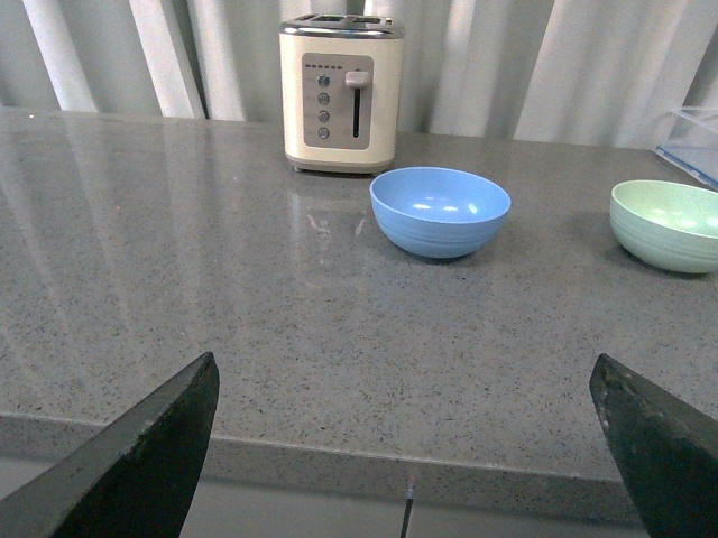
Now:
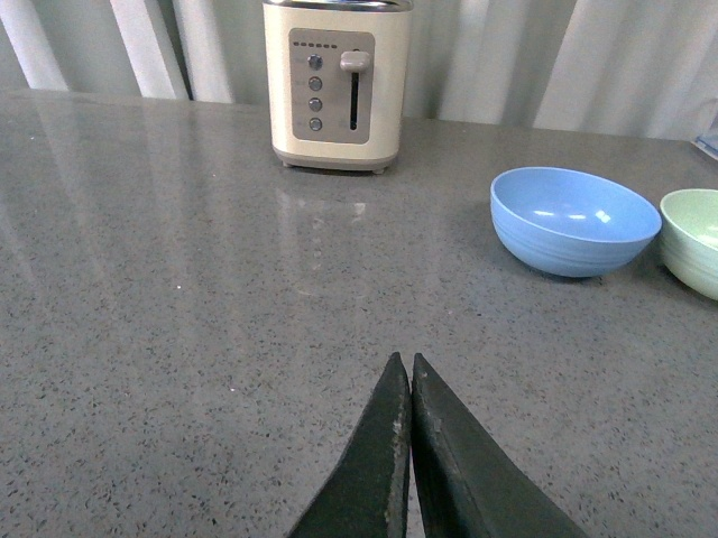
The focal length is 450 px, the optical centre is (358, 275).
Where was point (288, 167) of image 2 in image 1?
[299, 171]
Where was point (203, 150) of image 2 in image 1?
[223, 159]
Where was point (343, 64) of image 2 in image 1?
[348, 82]
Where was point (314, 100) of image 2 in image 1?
[322, 112]
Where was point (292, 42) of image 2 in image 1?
[304, 64]
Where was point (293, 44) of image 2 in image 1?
[305, 66]
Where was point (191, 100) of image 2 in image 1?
[207, 119]
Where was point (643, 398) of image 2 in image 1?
[593, 333]
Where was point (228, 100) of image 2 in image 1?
[241, 118]
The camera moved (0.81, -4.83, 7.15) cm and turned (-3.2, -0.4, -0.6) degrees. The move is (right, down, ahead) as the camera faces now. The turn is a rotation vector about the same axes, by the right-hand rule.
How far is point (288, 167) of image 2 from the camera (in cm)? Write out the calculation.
Match in image 1: (299, 171)
Lens distortion: small
Corrected for the turn = (299, 171) rotated by (3.2, 0.4, 0.6) degrees = (303, 144)
Disparity in y = 144 - 167 = -23 px
Pixels from centre = 144 - 275 = -131 px
Depth = (focal length * move down - pixels from centre * move ahead) / disparity = (450 * (-4.83) - (-131) * 7.15) / (-23) = (-2173.5 - (-936.65)) / (-23) = -1236.85 / (-23) = 53.8 cm
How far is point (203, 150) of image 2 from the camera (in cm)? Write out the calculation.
Match in image 1: (223, 159)
Lens distortion: small
Corrected for the turn = (223, 159) rotated by (3.2, 0.4, 0.6) degrees = (226, 131)
Disparity in x = 226 - 203 = 23 px
Pixels from centre = 226 - 358 = -132 px
Depth = (focal length * move right - pixels from centre * move ahead) / disparity = (450 * 0.81 - (-132) * 7.15) / 23 = (364.5 - (-943.8)) / 23 = 1308.3 / 23 = 56.9 cm
